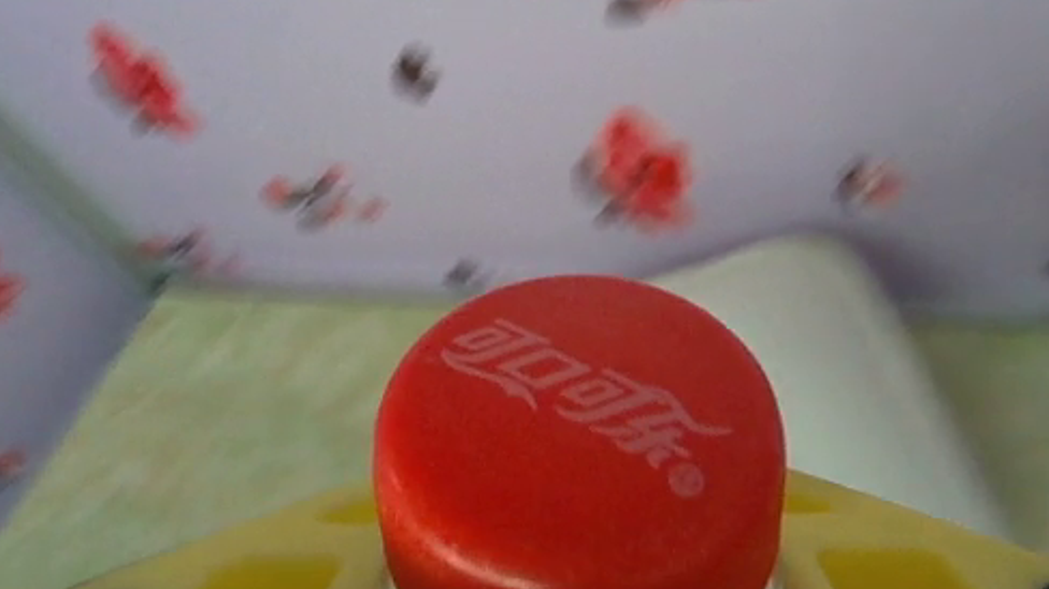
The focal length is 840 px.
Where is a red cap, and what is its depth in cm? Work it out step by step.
Pixel: (581, 443)
Opposite edges: (375, 482), (783, 482)
Apparent span = 783 - 375 = 408 px
Physical span ~ 3.1 cm
Distance from the camera = focal length * physical span / apparent span = 840 * 3.1 / 408 = 6.4 cm
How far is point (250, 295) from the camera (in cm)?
83.6
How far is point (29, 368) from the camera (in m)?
0.822
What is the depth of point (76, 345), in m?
0.866
